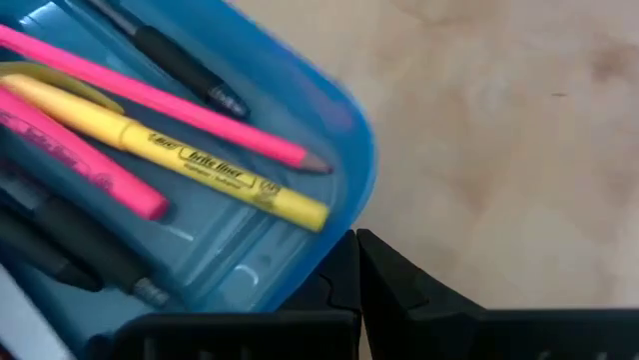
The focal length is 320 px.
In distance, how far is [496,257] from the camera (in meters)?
0.11

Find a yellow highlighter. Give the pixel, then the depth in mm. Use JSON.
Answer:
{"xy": [180, 150], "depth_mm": 104}

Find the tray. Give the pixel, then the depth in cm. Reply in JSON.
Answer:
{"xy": [348, 150], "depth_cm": 11.1}

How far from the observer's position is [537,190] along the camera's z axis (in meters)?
0.12

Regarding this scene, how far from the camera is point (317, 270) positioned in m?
0.08

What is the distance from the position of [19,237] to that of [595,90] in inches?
8.36

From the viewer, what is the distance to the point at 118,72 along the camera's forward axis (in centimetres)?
12.3

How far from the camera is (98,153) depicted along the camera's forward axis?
0.10 metres

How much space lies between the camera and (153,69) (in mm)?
123

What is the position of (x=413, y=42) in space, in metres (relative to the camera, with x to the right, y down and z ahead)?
(0.038, -0.059, 0.134)

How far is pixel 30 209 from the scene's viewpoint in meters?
0.10

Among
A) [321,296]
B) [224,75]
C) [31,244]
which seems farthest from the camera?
[224,75]

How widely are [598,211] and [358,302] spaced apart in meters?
0.10

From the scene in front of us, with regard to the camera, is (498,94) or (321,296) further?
(498,94)

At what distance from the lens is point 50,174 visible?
0.11 metres

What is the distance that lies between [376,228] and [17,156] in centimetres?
12.9

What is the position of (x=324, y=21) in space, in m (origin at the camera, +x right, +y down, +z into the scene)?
(0.001, -0.069, 0.137)

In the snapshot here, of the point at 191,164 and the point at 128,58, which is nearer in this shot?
the point at 191,164

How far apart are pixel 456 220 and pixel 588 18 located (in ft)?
0.37
